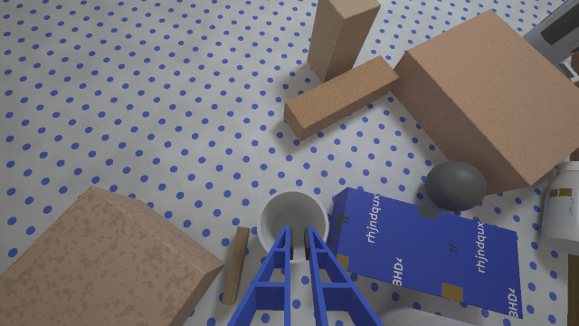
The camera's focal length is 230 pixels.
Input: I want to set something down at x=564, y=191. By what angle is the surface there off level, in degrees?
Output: 68
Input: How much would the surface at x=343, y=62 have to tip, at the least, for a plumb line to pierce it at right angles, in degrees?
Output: 90
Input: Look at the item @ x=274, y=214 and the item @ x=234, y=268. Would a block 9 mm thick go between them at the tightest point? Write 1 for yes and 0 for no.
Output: 1
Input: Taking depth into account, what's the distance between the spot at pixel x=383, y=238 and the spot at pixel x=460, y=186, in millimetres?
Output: 101
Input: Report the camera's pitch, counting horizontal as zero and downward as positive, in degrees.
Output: 71
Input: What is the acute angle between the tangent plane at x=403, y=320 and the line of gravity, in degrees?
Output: 7
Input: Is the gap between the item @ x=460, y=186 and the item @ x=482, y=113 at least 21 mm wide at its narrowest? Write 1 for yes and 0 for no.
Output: 0
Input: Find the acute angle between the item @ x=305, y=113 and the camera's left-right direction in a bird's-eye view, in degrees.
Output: 32
